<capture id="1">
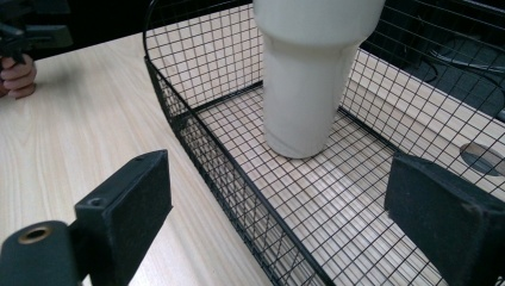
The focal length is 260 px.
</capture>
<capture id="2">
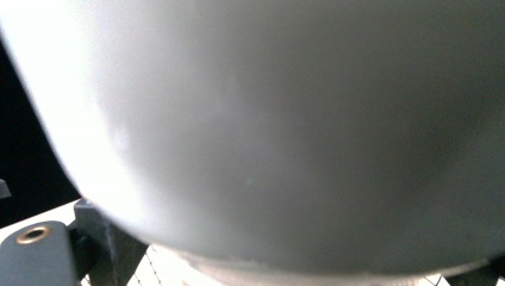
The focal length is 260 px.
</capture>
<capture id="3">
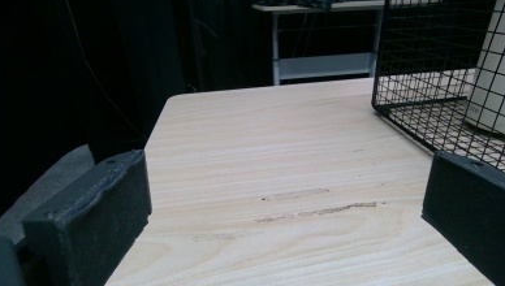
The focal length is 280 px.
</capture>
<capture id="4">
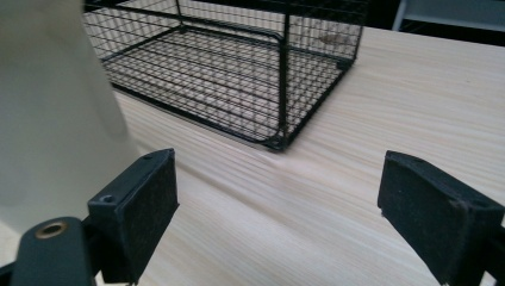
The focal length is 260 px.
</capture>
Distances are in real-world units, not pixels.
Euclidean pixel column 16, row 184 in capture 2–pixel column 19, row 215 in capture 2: 49mm
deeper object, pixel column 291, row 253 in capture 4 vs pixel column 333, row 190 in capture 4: pixel column 333, row 190 in capture 4
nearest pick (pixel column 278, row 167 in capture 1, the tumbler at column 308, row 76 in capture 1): the tumbler at column 308, row 76 in capture 1
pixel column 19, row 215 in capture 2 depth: 389mm
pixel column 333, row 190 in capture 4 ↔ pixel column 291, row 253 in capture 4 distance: 61mm
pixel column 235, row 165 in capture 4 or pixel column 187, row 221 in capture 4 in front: pixel column 187, row 221 in capture 4
